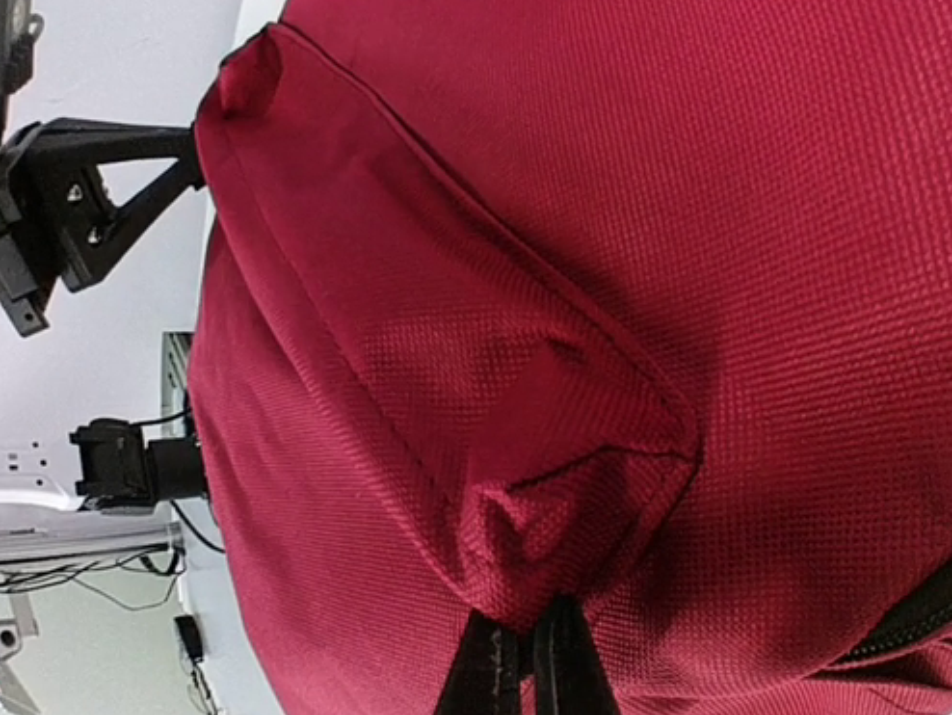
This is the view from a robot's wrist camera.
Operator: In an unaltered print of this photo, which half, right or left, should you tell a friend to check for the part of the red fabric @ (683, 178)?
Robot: right
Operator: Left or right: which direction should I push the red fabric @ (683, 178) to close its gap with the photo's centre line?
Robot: left
